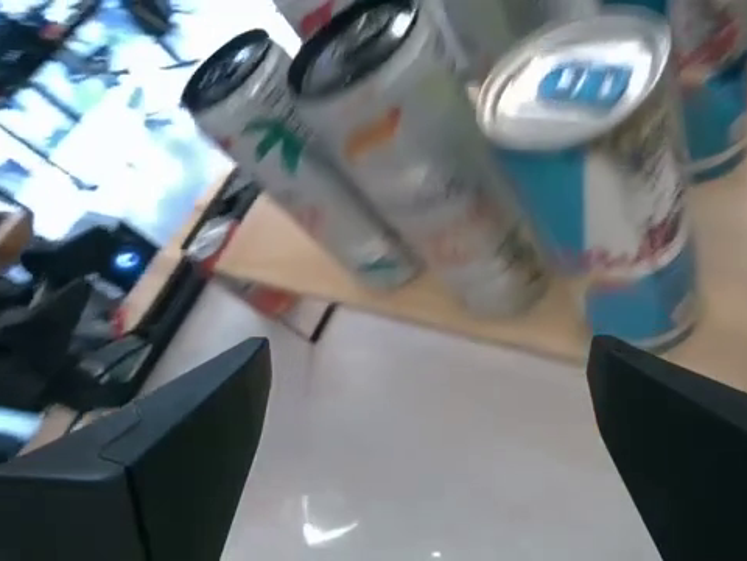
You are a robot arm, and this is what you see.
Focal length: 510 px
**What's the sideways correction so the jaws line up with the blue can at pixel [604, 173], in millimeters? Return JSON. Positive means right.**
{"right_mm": 50}

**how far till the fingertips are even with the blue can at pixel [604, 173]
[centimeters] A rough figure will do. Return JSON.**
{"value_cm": 5}

